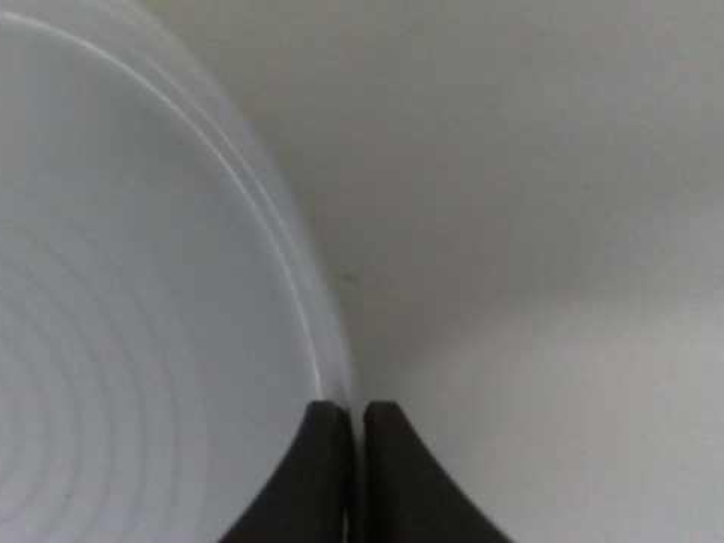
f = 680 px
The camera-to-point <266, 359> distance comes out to 14.6cm.
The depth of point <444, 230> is 16.2cm.
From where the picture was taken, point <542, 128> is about 15.9cm away.
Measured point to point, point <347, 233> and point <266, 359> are 3.7cm apart.
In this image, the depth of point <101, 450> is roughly 14.8cm.
